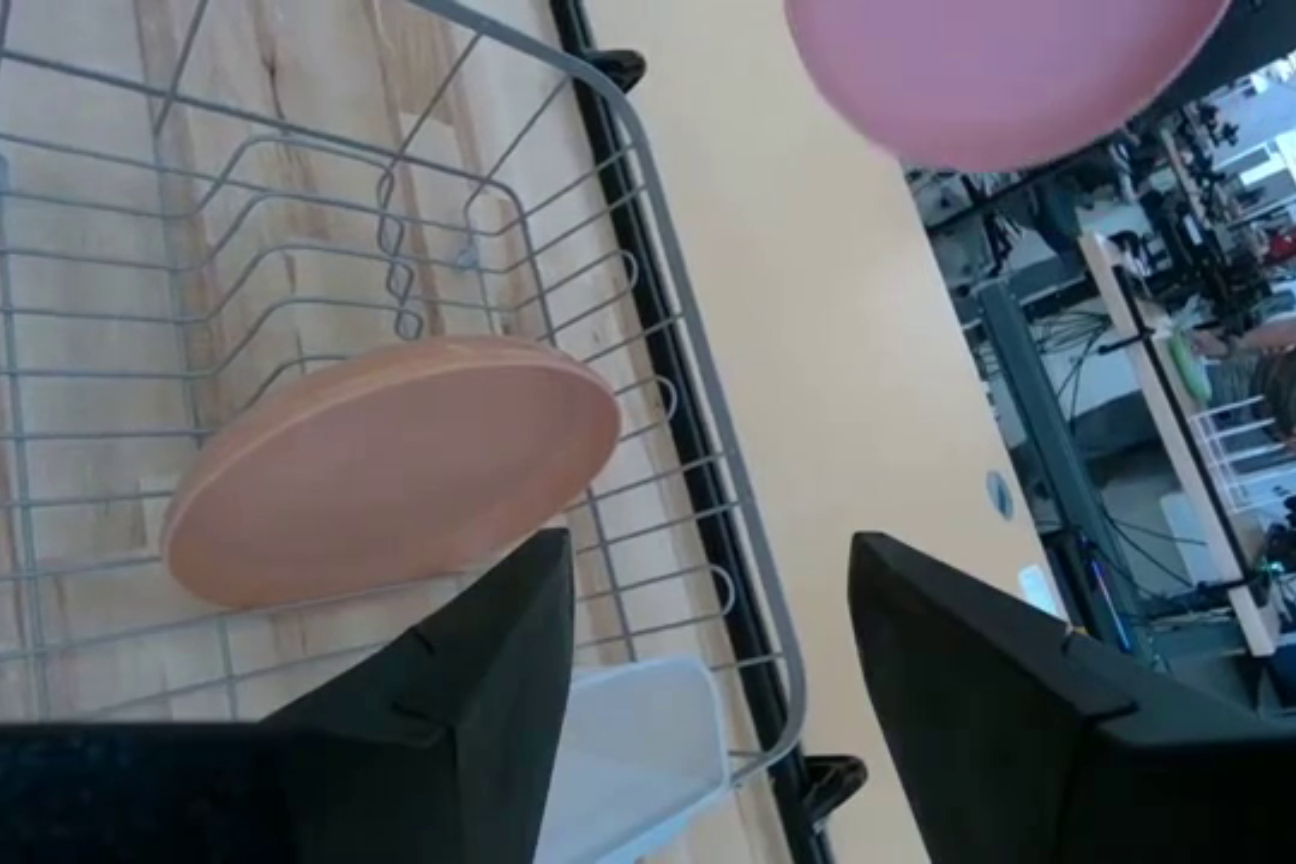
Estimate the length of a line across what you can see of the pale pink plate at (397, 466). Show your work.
True size ≈ 16.7 cm
Edge pixels: (170, 512), (618, 418)
Size in the image = √((618 - 170)² + (512 - 418)²) = 458 px
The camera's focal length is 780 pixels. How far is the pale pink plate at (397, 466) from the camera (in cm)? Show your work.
Distance from the camera = focal length × true size / size in the image = 780 × 16.7 / 458 = 28.4 cm
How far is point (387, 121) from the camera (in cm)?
50.1
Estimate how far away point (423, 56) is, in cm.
54.5
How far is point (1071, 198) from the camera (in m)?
2.69
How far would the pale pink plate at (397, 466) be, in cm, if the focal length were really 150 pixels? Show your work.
Distance from the camera = focal length × true size / size in the image = 150 × 16.7 / 458 = 5.5 cm
